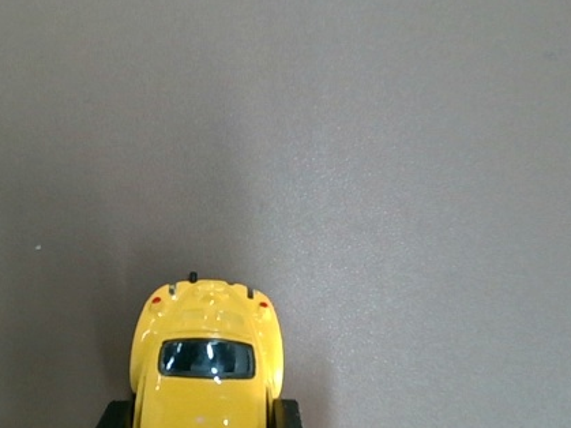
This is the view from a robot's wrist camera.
> How far is point 218,53 from me, looking through this camera (cm)?
I'd estimate 17.7 cm.
> I need to know if point 399,274 is closer than 12 cm to the camera. Yes or no?
No.
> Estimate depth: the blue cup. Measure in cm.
The camera can't see the blue cup from here.
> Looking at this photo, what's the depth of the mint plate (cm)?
I can't answer that: there isn't a mint plate in the photo.
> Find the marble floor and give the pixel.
This photo doesn't show any marble floor.
> What distance is the car from the camera at (cm)?
Depth: 12.5 cm.
